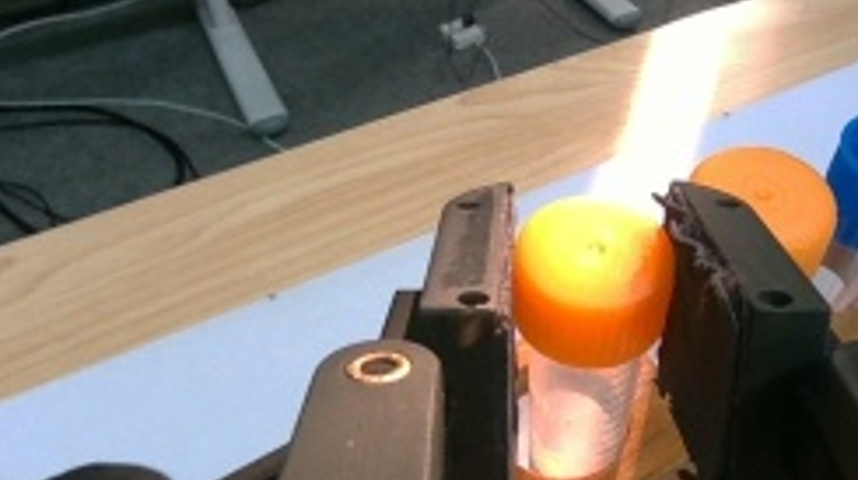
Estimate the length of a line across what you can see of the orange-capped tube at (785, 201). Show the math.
True size ≈ 1.7 cm
Opposite edges: (724, 151), (829, 237)
Size in the image = √((829 − 724)² + (237 − 151)²) = 136 px
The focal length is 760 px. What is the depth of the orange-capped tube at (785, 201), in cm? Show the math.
Depth = focal length × true size ÷ size in the image = 760 × 1.7 ÷ 136 = 9.5 cm
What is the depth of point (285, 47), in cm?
153.2
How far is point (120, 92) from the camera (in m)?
1.423
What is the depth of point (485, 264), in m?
0.085
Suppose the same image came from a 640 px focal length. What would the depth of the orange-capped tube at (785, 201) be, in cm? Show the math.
Depth = focal length × true size ÷ size in the image = 640 × 1.7 ÷ 136 = 8.0 cm
